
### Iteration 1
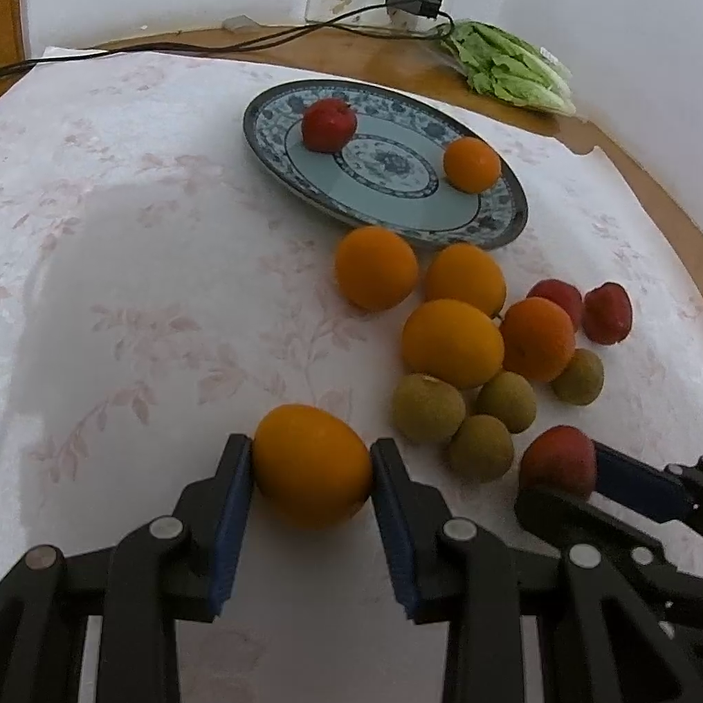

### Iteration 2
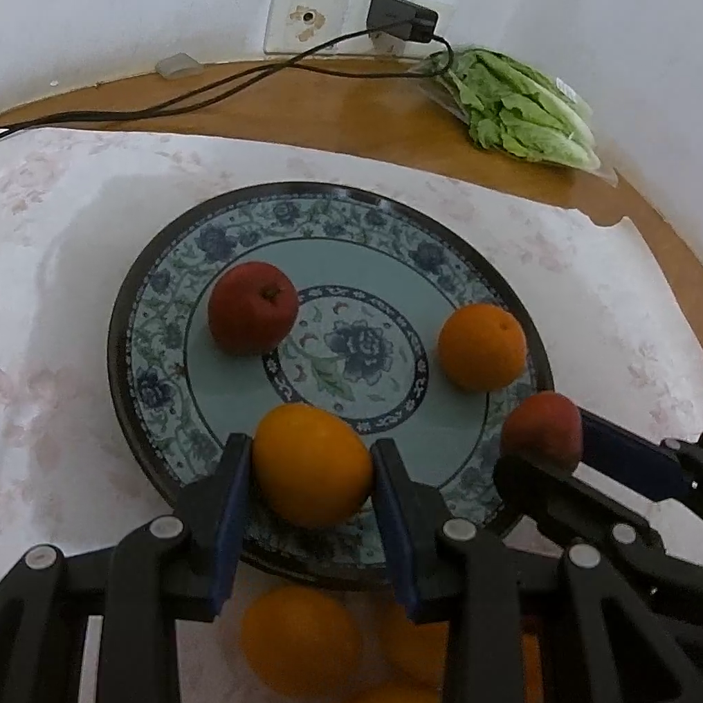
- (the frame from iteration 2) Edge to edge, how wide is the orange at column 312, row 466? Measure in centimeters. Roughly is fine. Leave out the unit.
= 3
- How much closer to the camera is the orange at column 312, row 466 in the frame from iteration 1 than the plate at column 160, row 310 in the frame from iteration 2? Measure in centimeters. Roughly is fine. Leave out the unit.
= 5
